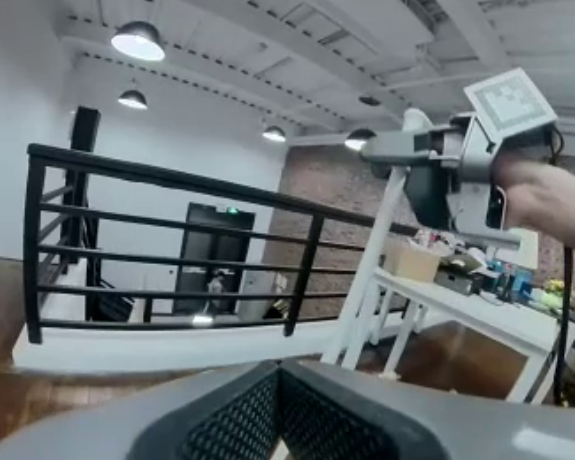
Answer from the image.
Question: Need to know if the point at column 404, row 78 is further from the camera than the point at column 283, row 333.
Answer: yes

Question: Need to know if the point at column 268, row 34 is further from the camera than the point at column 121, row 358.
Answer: yes

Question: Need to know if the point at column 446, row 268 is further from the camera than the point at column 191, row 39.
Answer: no

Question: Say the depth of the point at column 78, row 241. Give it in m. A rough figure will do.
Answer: 1.7

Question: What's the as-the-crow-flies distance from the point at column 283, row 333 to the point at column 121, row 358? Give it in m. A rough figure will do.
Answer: 1.0

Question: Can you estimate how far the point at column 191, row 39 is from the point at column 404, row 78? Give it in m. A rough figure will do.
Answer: 3.2

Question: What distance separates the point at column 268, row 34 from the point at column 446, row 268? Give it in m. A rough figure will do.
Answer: 3.0

